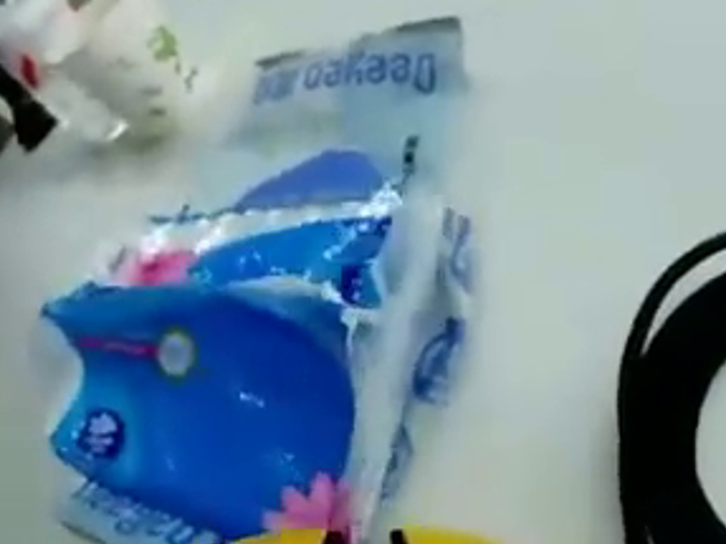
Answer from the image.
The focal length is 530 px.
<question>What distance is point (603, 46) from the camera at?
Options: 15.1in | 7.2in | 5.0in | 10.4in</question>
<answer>7.2in</answer>
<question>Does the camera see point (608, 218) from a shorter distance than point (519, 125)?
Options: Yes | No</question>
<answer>Yes</answer>
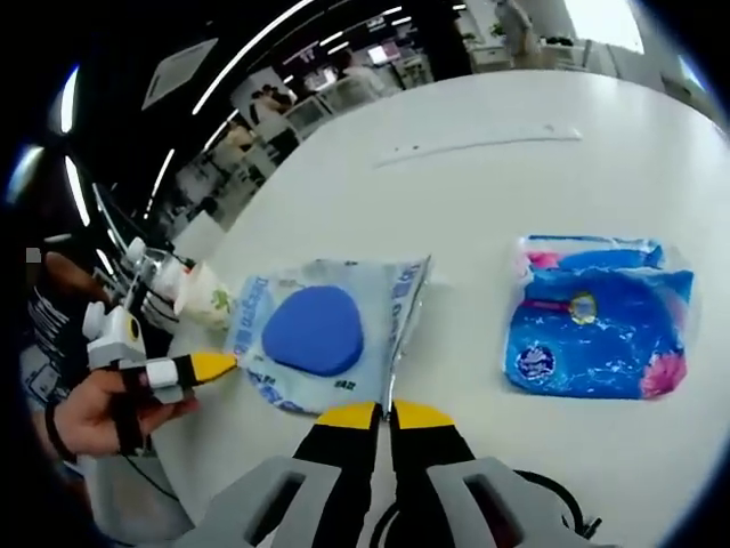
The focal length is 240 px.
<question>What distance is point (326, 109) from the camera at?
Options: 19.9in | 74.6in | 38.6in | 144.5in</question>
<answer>74.6in</answer>
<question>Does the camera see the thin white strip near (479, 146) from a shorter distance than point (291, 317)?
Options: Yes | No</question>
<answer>No</answer>
